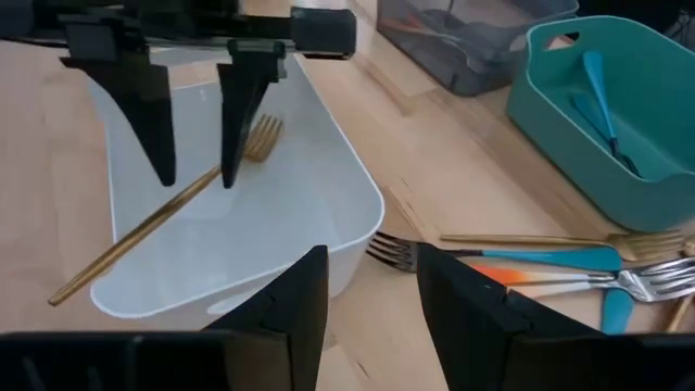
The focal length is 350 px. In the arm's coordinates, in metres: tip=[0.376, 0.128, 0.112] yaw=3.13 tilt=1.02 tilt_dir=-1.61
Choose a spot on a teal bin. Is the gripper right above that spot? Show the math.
Teal bin: at (647, 202)
Where the gripper would land: (352, 360)
Offset right in the picture ≈ 0.216 m
Offset up in the picture ≈ 0.105 m
Picture right, in the arm's axes = (cos(yaw), sin(yaw)) = (cos(3.13), sin(3.13)) = (-1.000, 0.012)
Picture up, in the arm's axes = (-sin(yaw), cos(yaw)) = (-0.012, -1.000)
Move = offset right × picture right + offset up × picture up = 0.216 × (-1.000, 0.012) + 0.105 × (-0.012, -1.000) = (-0.217, -0.102) m
New position = tip + move = (0.376, 0.128) + (-0.217, -0.102) = (0.159, 0.026) m
Distance to move = √((-0.217)² + (-0.102)²) = 0.240 m
Lined up (within 0.02 m)? 0.240 ≥ 0.02, so no
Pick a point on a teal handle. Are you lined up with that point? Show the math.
Teal handle: at (619, 303)
Where the gripper would land: (352, 360)
Offset right in the picture ≈ 0.189 m
Offset up in the picture ≈ 0.041 m
Picture right, in the arm's axes = (cos(yaw), sin(yaw)) = (cos(3.13), sin(3.13)) = (-1.000, 0.012)
Picture up, in the arm's axes = (-sin(yaw), cos(yaw)) = (-0.012, -1.000)
Move = offset right × picture right + offset up × picture up = 0.189 × (-1.000, 0.012) + 0.041 × (-0.012, -1.000) = (-0.189, -0.039) m
New position = tip + move = (0.376, 0.128) + (-0.189, -0.039) = (0.187, 0.089) m
Distance to move = √((-0.189)² + (-0.039)²) = 0.193 m
Lined up (within 0.02 m)? 0.193 ≥ 0.02, so no
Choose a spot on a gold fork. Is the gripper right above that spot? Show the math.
Gold fork: at (266, 130)
Where the gripper would land: (352, 360)
Offset right in the picture ≈ -0.076 m
Offset up in the picture ≈ 0.186 m
Picture right, in the arm's axes = (cos(yaw), sin(yaw)) = (cos(3.13), sin(3.13)) = (-1.000, 0.012)
Picture up, in the arm's axes = (-sin(yaw), cos(yaw)) = (-0.012, -1.000)
Move = offset right × picture right + offset up × picture up = -0.076 × (-1.000, 0.012) + 0.186 × (-0.012, -1.000) = (0.074, -0.187) m
New position = tip + move = (0.376, 0.128) + (0.074, -0.187) = (0.450, -0.059) m
Distance to move = √(0.074² + (-0.187)²) = 0.201 m
Lined up (within 0.02 m)? 0.201 ≥ 0.02, so no
